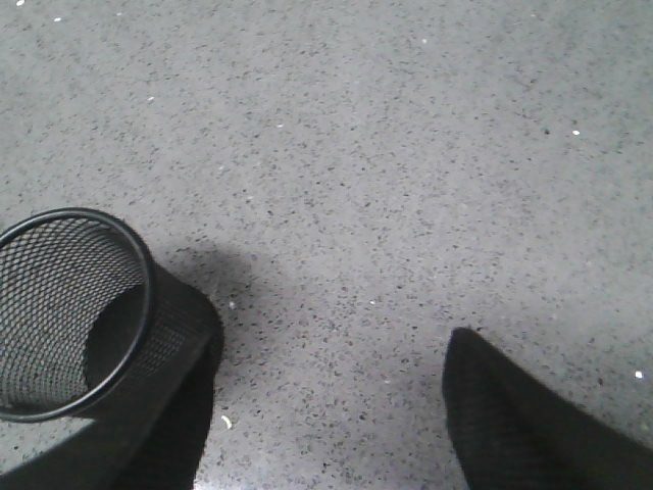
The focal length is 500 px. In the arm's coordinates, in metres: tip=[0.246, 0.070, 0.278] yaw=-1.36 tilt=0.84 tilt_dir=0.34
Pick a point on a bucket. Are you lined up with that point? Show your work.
Bucket: pixel (60, 277)
Going straight down, the gripper lands at: (380, 436)
Gap right in the image ≈ -0.154 m
Gap up in the image ≈ 0.077 m
Image right, in the arm's axes = (cos(yaw), sin(yaw)) = (cos(-1.36), sin(-1.36)) = (0.209, -0.978)
Image up, in the arm's axes = (-sin(yaw), cos(yaw)) = (0.978, 0.209)
Move = gap right × image right + gap up × image up = -0.154 × (0.209, -0.978) + 0.077 × (0.978, 0.209) = (0.043, 0.167) m
New position = tip + move = (0.246, 0.070) + (0.043, 0.167) = (0.289, 0.237) m
Length of the move = √(0.043² + 0.167²) = 0.172 m
Lined up (within 0.02 m)? 0.172 ≥ 0.02, so no
